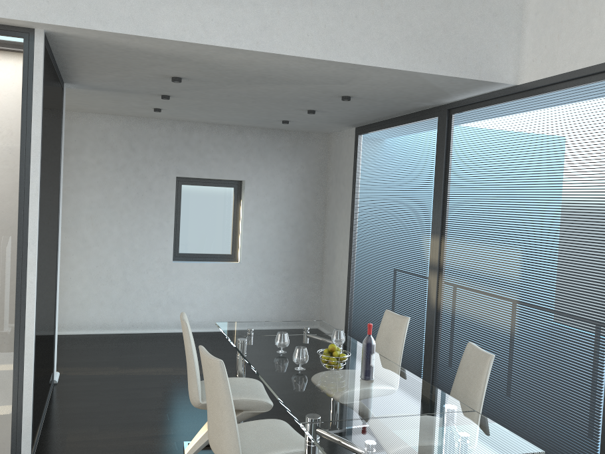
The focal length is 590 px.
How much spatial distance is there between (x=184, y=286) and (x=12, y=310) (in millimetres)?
4062

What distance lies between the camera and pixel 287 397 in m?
3.05

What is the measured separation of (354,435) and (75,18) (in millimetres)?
2757

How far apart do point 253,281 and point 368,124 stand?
2.59 m

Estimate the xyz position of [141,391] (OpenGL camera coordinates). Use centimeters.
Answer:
(-143, -146, -523)

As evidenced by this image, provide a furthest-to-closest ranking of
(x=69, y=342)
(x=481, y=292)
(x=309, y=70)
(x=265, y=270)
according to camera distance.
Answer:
(x=265, y=270), (x=69, y=342), (x=481, y=292), (x=309, y=70)

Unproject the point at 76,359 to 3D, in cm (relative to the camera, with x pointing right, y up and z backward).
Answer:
(-236, -138, -611)

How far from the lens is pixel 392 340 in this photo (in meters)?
4.31

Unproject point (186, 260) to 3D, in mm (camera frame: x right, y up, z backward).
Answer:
(-1537, -439, -7767)

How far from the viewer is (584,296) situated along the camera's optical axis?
12.4 feet

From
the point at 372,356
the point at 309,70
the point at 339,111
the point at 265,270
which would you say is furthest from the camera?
the point at 265,270

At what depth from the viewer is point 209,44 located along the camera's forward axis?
144 inches

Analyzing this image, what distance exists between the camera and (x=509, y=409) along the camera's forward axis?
4378 mm

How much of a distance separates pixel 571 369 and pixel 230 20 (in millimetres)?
3111

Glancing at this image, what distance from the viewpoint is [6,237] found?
350 cm

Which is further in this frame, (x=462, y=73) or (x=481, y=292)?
(x=481, y=292)

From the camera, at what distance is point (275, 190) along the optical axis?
790 centimetres

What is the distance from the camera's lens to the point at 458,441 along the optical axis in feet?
8.51

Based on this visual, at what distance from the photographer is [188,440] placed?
4.23m

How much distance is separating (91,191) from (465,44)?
4828mm

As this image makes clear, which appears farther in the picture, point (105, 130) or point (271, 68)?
point (105, 130)

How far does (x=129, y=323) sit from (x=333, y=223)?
2.92 metres
